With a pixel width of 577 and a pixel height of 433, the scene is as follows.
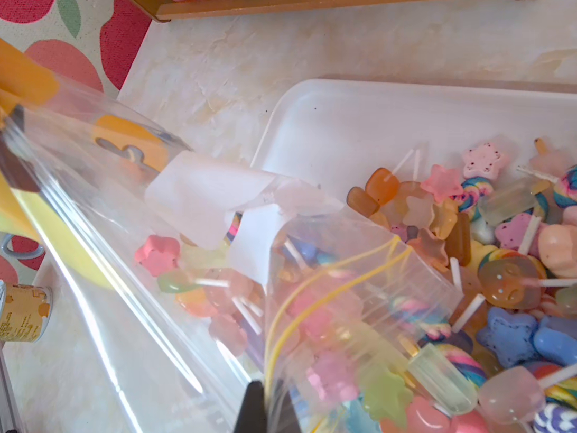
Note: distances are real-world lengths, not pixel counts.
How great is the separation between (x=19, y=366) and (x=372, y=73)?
59.1 cm

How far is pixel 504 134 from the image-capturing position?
8.43 inches

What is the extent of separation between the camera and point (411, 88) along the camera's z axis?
0.814 feet

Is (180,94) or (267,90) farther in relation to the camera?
(180,94)

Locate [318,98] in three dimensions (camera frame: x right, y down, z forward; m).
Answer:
(0.025, -0.096, 0.306)

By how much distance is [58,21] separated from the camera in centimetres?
50.9

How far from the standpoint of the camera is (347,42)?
1.009ft

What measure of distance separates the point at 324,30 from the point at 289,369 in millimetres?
307

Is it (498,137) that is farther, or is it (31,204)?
(498,137)

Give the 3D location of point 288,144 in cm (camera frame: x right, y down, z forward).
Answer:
(-0.1, -6.0, 31.2)

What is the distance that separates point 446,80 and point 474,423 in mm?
197

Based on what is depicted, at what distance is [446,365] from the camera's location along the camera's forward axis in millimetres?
154

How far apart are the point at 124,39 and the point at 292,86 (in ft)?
1.360

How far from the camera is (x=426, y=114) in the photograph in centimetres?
24.5

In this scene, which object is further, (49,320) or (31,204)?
(49,320)

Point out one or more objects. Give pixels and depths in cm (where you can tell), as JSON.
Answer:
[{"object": "candies", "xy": [576, 251], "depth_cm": 16.0}, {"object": "small tin", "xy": [16, 312], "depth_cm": 45.4}, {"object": "clear ziploc bag", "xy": [137, 223]}]

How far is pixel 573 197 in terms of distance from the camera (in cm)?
18.3

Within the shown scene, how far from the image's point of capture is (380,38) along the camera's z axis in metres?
0.289
